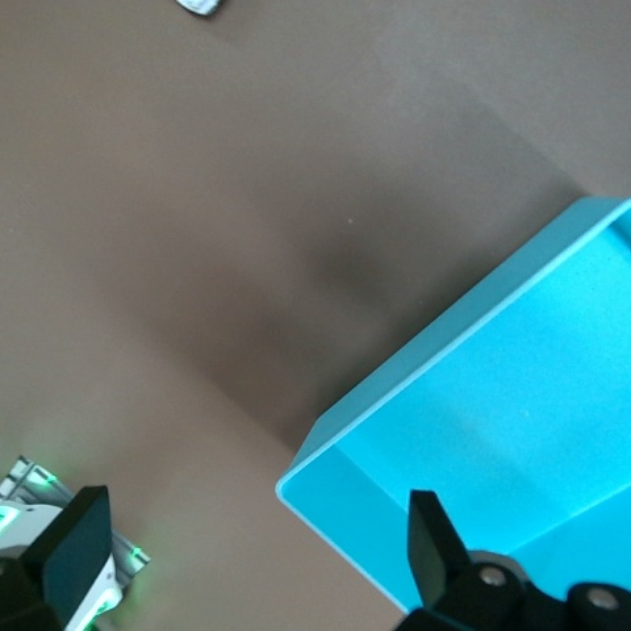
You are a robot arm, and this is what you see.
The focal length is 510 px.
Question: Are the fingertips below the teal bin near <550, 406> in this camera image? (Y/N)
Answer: Y.

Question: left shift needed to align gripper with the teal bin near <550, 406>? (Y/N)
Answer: N

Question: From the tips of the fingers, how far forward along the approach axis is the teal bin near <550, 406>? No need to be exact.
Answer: 25cm.

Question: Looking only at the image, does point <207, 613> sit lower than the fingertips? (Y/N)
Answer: Y.

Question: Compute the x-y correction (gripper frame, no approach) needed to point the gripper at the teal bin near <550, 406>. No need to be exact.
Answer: Right: 22cm, down: 4cm.

